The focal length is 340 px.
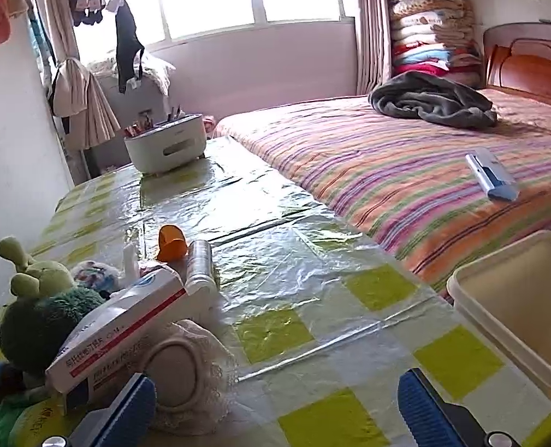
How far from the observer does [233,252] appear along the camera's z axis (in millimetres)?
411

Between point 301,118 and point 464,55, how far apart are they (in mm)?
1967

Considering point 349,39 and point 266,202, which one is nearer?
point 266,202

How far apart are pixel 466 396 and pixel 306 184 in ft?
1.691

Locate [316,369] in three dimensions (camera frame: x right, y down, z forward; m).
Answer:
(0.031, 0.108, 0.233)

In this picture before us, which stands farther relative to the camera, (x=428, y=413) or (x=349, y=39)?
(x=349, y=39)

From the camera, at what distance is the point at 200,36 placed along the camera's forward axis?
7.836ft

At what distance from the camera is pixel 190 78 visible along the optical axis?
8.161ft

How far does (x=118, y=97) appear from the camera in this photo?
1806 millimetres

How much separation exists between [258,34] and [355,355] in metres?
2.877

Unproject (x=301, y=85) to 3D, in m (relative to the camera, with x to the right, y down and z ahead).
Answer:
(0.221, -1.232, 2.798)

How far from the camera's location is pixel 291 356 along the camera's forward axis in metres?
0.248

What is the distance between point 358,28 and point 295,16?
0.559 meters

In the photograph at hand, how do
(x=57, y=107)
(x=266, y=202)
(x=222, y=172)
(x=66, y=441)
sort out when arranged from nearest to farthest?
(x=66, y=441) → (x=266, y=202) → (x=222, y=172) → (x=57, y=107)

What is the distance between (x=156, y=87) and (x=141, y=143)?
1.389 m

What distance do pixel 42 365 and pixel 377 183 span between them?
50.8 cm

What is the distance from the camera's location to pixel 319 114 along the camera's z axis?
46.49 inches

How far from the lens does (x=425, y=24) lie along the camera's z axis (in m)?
2.163

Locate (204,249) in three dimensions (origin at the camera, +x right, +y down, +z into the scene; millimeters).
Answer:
(-82, 28, 379)

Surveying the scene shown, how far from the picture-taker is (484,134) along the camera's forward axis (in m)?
0.790

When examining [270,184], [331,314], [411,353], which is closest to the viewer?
[411,353]

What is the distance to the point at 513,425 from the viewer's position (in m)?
0.149
